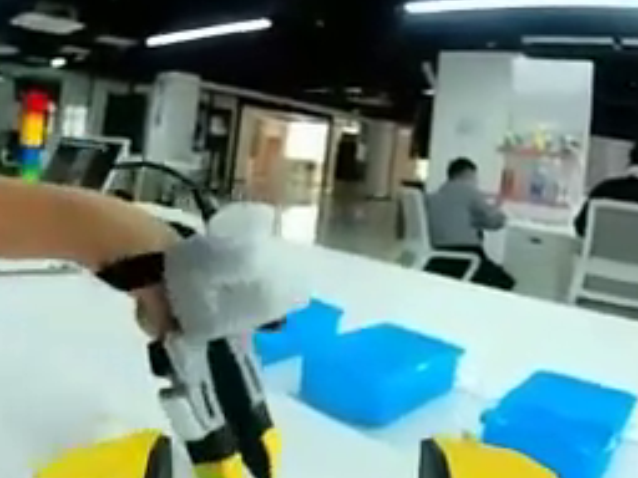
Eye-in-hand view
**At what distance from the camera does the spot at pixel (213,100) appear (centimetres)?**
473cm.

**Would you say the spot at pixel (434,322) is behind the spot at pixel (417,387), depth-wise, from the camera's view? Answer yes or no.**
Yes.

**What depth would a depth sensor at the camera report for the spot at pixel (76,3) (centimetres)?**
464cm.

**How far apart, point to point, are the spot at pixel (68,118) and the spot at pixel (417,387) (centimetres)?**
522cm.

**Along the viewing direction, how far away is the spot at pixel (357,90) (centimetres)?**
460cm.

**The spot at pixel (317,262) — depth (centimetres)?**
132cm.

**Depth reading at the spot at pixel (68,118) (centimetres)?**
483cm.

